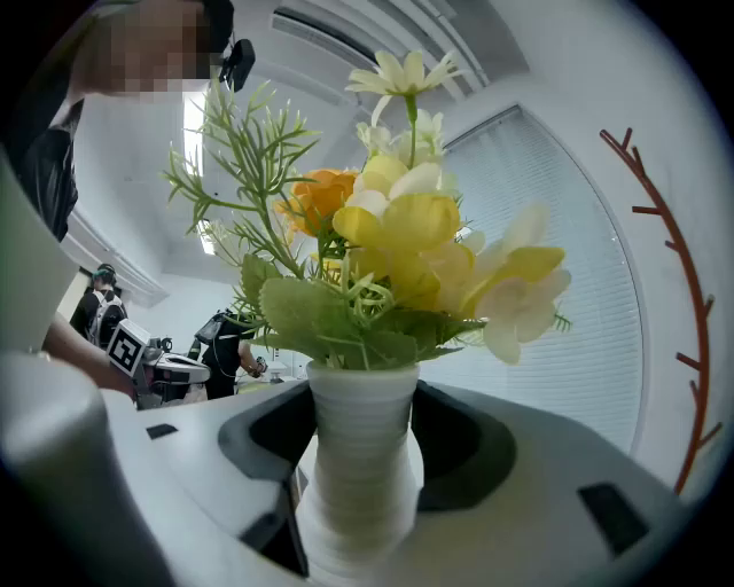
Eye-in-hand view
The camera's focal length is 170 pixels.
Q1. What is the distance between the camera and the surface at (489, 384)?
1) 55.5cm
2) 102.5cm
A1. 1)

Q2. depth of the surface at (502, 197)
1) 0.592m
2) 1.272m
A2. 1)

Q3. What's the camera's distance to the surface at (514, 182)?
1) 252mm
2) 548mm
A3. 2)

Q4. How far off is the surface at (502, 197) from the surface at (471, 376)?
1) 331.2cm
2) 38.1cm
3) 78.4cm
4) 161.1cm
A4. 3)

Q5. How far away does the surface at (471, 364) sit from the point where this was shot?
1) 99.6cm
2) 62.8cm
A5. 2)

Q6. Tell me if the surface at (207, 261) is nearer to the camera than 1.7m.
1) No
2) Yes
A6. 1)

